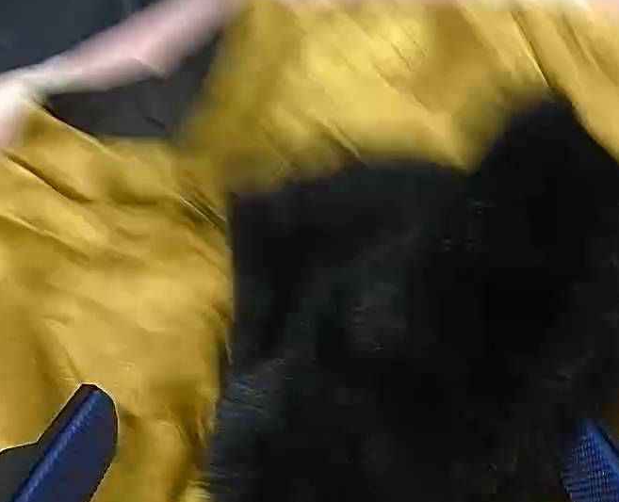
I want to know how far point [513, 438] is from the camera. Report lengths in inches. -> It's about 3.7 in away.
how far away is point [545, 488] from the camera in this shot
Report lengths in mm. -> Estimated at 96 mm.
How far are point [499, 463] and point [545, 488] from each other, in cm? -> Straight line: 1.4 cm.
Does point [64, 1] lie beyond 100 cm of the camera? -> no
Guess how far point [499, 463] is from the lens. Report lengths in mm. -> I'd say 92 mm.
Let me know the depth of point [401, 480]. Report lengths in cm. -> The depth is 9.4 cm.
